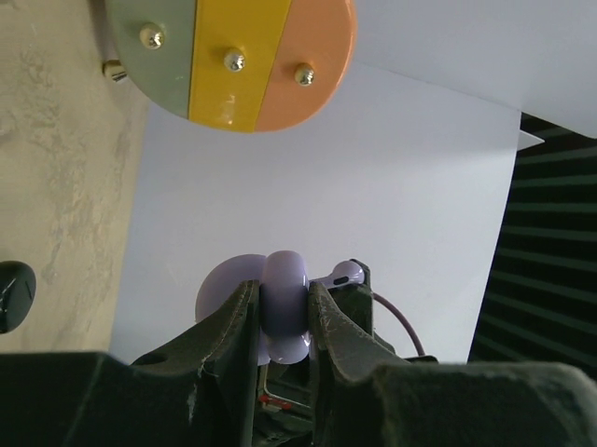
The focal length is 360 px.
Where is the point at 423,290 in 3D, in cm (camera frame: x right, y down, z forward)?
(31.6, 16.6, 94.8)

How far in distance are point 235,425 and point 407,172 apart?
0.871m

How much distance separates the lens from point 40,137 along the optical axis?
28.0 centimetres

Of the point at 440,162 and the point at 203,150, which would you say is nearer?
the point at 203,150

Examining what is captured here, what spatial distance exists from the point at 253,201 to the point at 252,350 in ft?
2.174

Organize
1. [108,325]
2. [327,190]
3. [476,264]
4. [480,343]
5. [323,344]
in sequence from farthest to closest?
[480,343], [476,264], [327,190], [108,325], [323,344]

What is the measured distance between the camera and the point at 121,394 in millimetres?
41

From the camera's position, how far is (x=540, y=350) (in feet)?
6.739

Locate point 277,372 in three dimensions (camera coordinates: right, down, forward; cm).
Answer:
(-1.4, 8.2, 20.3)

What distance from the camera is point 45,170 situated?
0.297 meters

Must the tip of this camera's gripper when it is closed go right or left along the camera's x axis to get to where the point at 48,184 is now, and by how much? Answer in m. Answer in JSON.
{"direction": "left", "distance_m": 0.210}

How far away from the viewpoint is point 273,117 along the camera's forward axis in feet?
1.440

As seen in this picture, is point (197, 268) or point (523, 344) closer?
point (197, 268)

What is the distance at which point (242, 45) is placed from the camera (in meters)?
0.353

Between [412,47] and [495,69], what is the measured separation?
193mm

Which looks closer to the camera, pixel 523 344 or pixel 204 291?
pixel 204 291

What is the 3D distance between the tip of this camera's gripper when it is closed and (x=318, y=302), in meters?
0.034

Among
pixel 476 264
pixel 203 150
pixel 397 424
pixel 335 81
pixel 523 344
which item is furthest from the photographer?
pixel 523 344

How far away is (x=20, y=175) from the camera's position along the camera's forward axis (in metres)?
0.259

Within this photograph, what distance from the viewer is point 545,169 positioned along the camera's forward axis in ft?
7.167

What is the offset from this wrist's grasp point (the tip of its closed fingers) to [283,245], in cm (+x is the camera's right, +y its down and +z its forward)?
(-3.6, 1.6, 65.3)

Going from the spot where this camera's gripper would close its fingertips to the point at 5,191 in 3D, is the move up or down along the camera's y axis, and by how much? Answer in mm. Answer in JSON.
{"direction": "up", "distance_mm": 49}

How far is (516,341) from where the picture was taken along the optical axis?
2.213 metres

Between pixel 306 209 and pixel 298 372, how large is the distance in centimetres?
61.5

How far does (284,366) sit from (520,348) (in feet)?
8.082

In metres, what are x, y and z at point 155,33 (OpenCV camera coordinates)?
(-0.137, -0.180, 0.333)

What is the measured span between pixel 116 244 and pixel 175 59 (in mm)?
359
